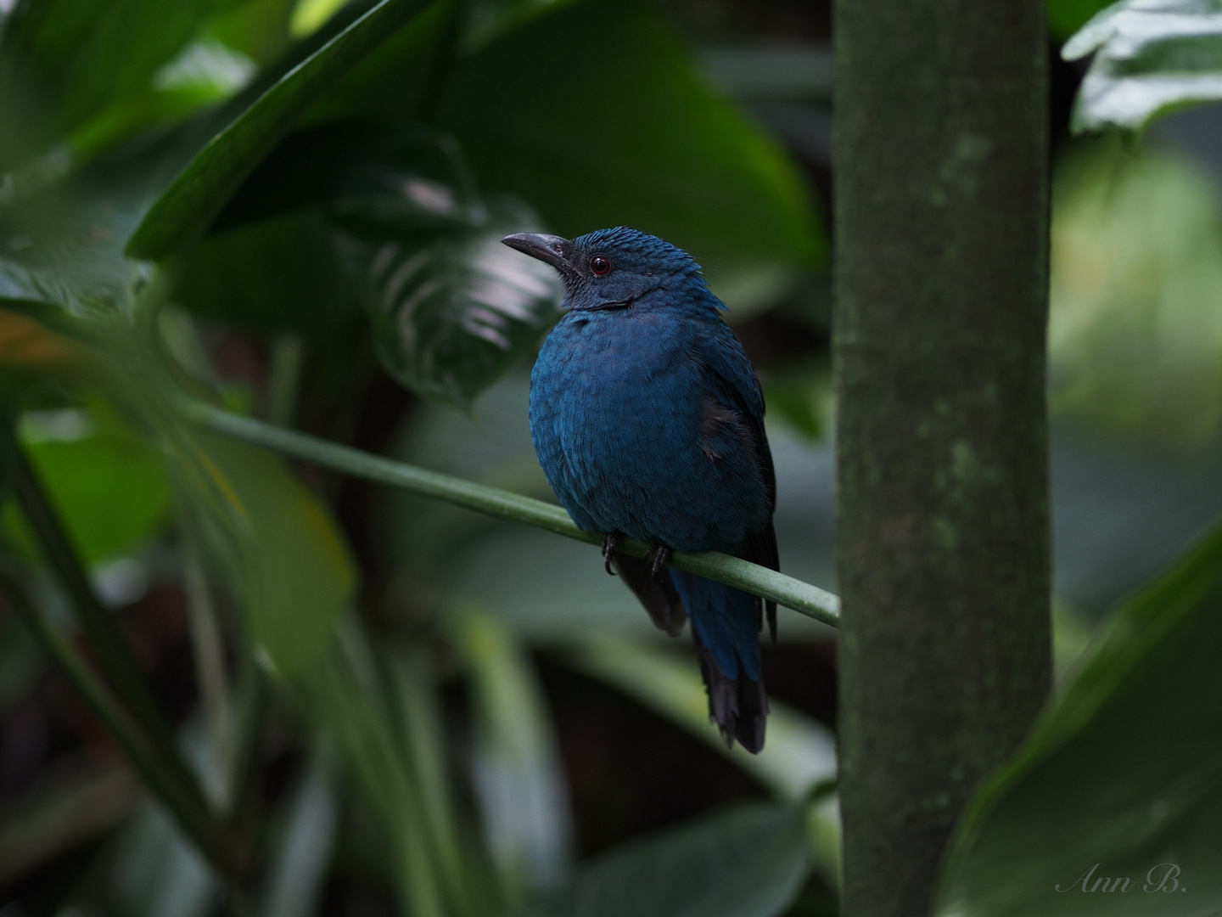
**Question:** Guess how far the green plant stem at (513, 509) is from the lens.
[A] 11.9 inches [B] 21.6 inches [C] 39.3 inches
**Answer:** [B]

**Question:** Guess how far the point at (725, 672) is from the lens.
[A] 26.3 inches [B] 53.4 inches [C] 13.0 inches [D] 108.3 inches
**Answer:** [A]

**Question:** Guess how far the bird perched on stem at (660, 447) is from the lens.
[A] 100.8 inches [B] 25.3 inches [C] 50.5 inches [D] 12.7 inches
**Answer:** [B]

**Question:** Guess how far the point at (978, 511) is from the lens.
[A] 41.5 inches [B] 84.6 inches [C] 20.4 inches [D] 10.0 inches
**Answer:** [C]

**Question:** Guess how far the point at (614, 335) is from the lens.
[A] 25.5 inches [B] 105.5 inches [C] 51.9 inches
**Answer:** [A]

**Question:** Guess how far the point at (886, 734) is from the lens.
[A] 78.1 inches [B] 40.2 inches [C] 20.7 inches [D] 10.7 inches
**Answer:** [C]

